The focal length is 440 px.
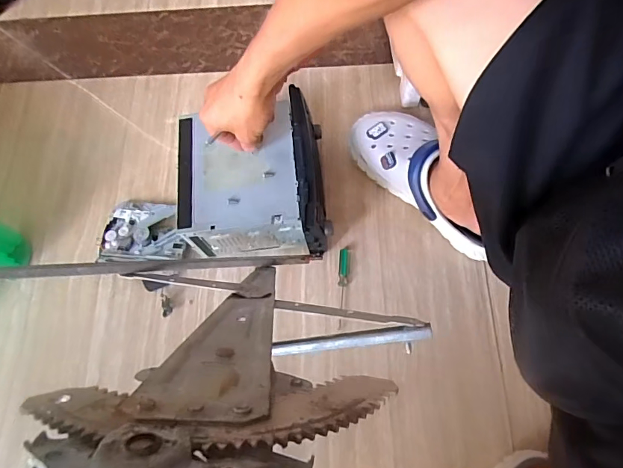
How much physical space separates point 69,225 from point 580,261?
0.645 meters

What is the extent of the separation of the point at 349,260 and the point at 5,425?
508 millimetres

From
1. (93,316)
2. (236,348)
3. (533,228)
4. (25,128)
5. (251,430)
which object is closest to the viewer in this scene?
(251,430)

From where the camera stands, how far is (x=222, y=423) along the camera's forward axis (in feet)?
0.601

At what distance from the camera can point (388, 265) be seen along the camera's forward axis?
0.632 meters

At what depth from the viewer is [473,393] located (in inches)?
22.27

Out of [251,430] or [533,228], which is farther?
[533,228]

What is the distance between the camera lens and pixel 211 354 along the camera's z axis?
26.5cm

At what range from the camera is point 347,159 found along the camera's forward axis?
685mm

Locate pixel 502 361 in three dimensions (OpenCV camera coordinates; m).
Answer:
(0.250, 0.167, 0.577)

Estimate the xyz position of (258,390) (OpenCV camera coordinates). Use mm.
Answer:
(-26, 76, 214)

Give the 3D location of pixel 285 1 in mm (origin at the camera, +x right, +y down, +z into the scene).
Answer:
(-20, -179, 340)

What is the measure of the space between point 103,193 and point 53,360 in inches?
9.77

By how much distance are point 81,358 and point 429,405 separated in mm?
483

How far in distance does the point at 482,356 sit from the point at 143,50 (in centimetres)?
71.9

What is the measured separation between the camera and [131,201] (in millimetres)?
658

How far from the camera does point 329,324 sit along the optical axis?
0.608m

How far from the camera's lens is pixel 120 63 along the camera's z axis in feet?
2.443

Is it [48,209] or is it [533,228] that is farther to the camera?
[48,209]

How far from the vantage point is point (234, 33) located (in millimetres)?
750

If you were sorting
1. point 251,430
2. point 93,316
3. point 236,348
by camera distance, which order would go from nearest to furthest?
point 251,430
point 236,348
point 93,316

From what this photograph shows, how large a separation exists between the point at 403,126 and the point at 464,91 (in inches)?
10.08

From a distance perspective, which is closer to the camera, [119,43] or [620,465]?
[620,465]
